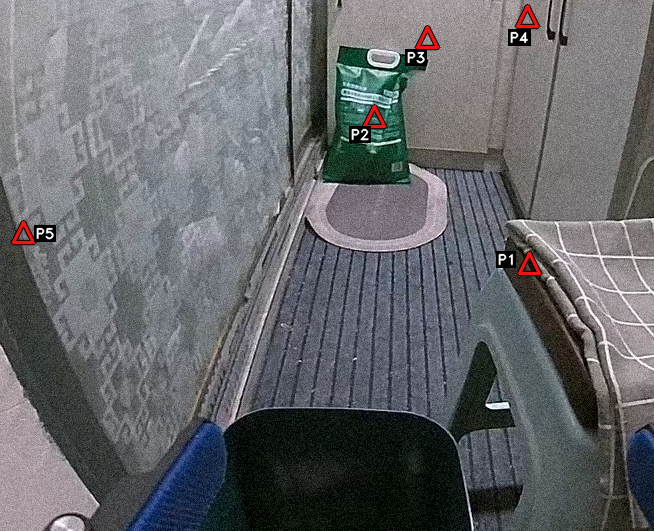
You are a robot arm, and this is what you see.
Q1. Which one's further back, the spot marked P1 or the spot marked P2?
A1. The spot marked P2

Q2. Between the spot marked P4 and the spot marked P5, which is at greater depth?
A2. The spot marked P4

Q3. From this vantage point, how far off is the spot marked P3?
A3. About 1410 millimetres

